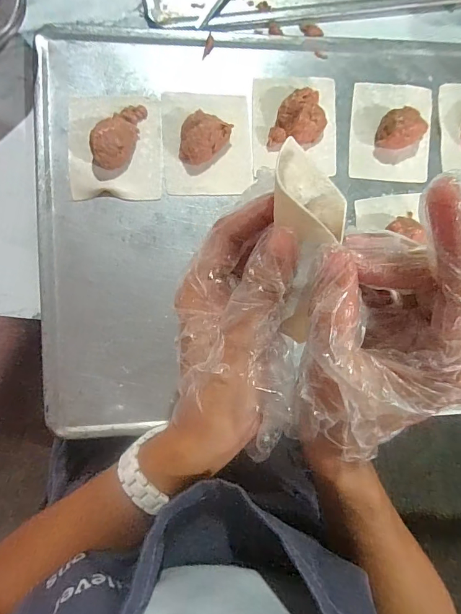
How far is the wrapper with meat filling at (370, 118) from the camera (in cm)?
32.4
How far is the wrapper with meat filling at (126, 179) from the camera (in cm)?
29.9
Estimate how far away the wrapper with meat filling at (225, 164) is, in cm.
30.7
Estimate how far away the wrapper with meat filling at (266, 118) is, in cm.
31.6
